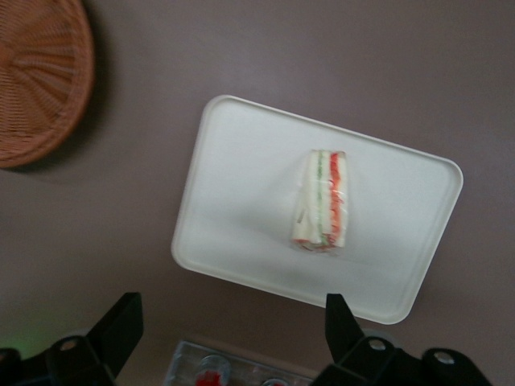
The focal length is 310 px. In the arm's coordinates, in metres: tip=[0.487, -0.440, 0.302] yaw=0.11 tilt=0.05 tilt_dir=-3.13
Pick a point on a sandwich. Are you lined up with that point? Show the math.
Sandwich: pixel (322, 202)
Spot straight below the gripper: (259, 199)
Gap right in the picture ≈ 0.087 m
Gap up in the picture ≈ 0.001 m
Picture right, in the arm's axes = (cos(yaw), sin(yaw)) = (cos(0.11), sin(0.11)) = (0.994, 0.110)
Picture up, in the arm's axes = (-sin(yaw), cos(yaw)) = (-0.110, 0.994)
Move = gap right · picture right + gap up · picture up = 0.087 · (0.994, 0.110) + 0.001 · (-0.110, 0.994) = (0.086, 0.011) m
Target = tip + move = (0.487, -0.440) + (0.086, 0.011) = (0.573, -0.429) m
Distance to move = √(0.086² + 0.011²) = 0.087 m
Lined up (within 0.02 m)? 0.087 ≥ 0.02, so no
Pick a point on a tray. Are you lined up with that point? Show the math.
Tray: pixel (233, 217)
Spot straight below the gripper: (259, 199)
Gap right in the picture ≈ -0.039 m
Gap up in the picture ≈ -0.027 m
Picture right, in the arm's axes = (cos(yaw), sin(yaw)) = (cos(0.11), sin(0.11)) = (0.994, 0.110)
Picture up, in the arm's axes = (-sin(yaw), cos(yaw)) = (-0.110, 0.994)
Move = gap right · picture right + gap up · picture up = -0.039 · (0.994, 0.110) + (-0.027) · (-0.110, 0.994) = (-0.036, -0.031) m
Target = tip + move = (0.487, -0.440) + (-0.036, -0.031) = (0.451, -0.471) m
Distance to move = √((-0.036)² + (-0.031)²) = 0.048 m
Lined up (within 0.02 m)? 0.048 ≥ 0.02, so no
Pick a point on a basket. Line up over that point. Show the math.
Basket: pixel (40, 81)
Spot straight below the gripper: (259, 199)
Gap right in the picture ≈ -0.299 m
Gap up in the picture ≈ 0.169 m
Picture right, in the arm's axes = (cos(yaw), sin(yaw)) = (cos(0.11), sin(0.11)) = (0.994, 0.110)
Picture up, in the arm's axes = (-sin(yaw), cos(yaw)) = (-0.110, 0.994)
Move = gap right · picture right + gap up · picture up = -0.299 · (0.994, 0.110) + 0.169 · (-0.110, 0.994) = (-0.316, 0.135) m
Target = tip + move = (0.487, -0.440) + (-0.316, 0.135) = (0.171, -0.305) m
Distance to move = √((-0.316)² + 0.135²) = 0.344 m
Lined up already (within 0.02 m)? 0.344 ≥ 0.02, so no
